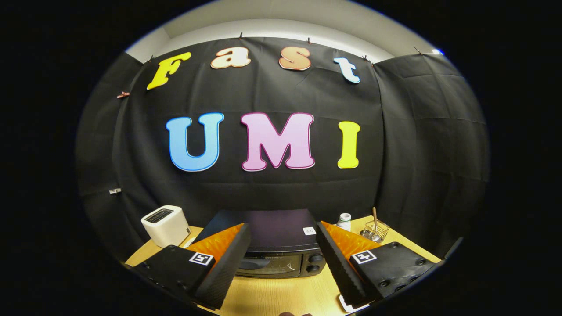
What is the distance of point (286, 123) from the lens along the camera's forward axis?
0.697 metres

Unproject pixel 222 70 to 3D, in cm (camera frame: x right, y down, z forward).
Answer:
(-34.8, -60.1, 59.0)

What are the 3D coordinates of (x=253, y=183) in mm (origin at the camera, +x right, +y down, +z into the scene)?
(-148, 110, 679)

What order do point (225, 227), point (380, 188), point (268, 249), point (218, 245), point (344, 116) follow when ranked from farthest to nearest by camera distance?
1. point (380, 188)
2. point (344, 116)
3. point (225, 227)
4. point (268, 249)
5. point (218, 245)

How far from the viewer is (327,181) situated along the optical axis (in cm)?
77.3

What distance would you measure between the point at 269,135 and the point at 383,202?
0.968m

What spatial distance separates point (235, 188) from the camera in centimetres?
65.9

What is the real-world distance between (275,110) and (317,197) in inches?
22.65

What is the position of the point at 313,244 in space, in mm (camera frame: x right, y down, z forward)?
(67, 213, 277)

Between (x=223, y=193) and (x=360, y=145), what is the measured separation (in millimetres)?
856

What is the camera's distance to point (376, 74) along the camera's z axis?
2.683 feet

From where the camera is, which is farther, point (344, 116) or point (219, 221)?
point (344, 116)

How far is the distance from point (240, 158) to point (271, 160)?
0.499 ft

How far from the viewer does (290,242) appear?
289 mm

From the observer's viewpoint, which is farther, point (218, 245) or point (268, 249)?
point (268, 249)

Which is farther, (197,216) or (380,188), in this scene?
(380,188)

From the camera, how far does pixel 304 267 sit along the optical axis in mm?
278

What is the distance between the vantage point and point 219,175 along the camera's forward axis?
637 millimetres

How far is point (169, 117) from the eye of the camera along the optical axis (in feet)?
1.780

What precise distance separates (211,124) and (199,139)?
0.101 m

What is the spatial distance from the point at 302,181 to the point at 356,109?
0.642 m

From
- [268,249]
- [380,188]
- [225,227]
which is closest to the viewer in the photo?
[268,249]

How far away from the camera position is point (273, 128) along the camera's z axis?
0.682 meters
